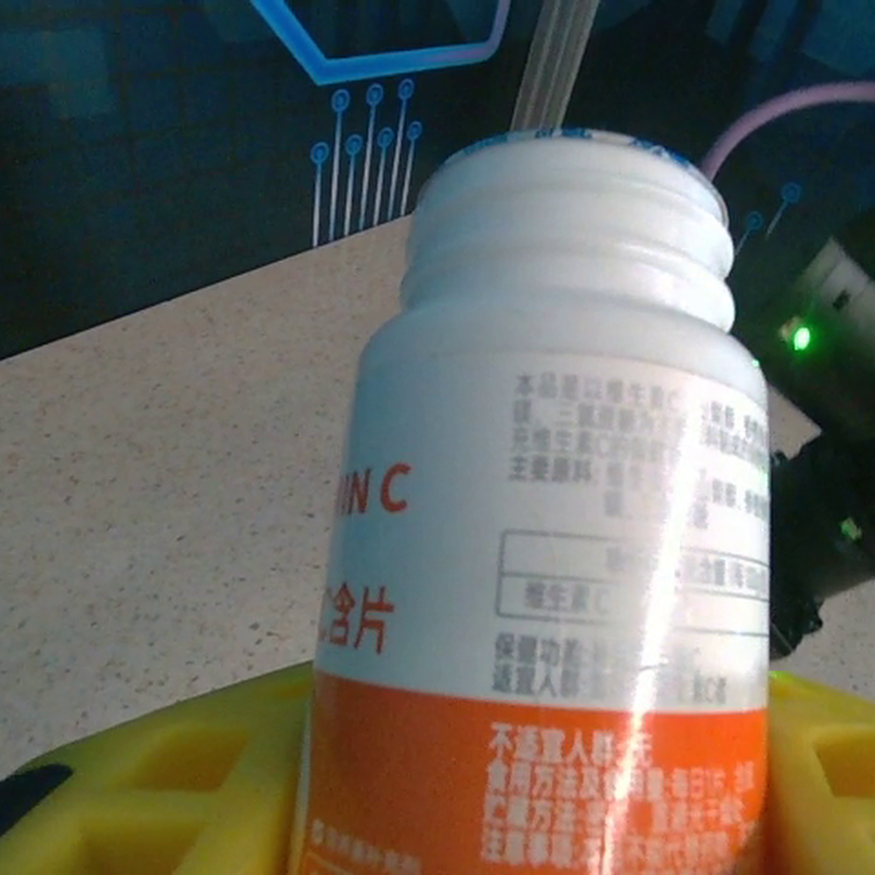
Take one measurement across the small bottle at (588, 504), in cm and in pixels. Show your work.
Real size ≈ 3.8 cm
Opposite edges: (338, 500), (768, 507)
Apparent size = √((768 - 338)² + (507 - 500)²) = 430 px
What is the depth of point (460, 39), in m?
0.61
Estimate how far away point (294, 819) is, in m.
0.06
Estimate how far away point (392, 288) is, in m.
0.61
